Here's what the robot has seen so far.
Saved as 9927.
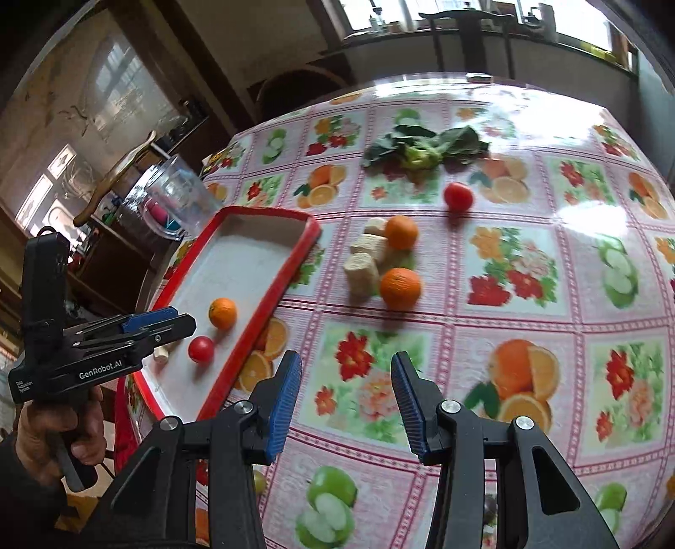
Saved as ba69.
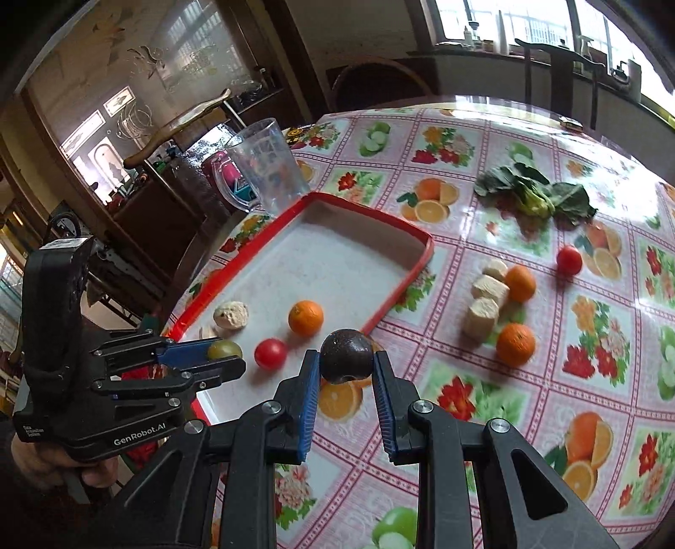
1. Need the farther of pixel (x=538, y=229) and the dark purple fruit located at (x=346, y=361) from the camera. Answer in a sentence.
I think pixel (x=538, y=229).
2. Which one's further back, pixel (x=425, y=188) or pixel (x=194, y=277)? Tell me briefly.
Farther: pixel (x=194, y=277)
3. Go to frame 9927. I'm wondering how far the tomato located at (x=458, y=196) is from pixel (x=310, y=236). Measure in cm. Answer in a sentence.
That's roughly 16.6 cm.
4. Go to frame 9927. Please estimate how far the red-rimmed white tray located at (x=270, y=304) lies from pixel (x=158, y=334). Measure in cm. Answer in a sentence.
I'd say 12.1 cm.
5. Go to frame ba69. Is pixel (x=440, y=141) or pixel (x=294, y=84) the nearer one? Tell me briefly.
Going with pixel (x=440, y=141).
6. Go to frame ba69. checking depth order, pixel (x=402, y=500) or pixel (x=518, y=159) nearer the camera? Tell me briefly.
Should be pixel (x=402, y=500).
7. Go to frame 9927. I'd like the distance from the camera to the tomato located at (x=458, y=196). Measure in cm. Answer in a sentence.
The depth is 23.8 cm.
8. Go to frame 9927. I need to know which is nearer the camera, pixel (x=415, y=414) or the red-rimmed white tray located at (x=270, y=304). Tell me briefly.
Closer: pixel (x=415, y=414)
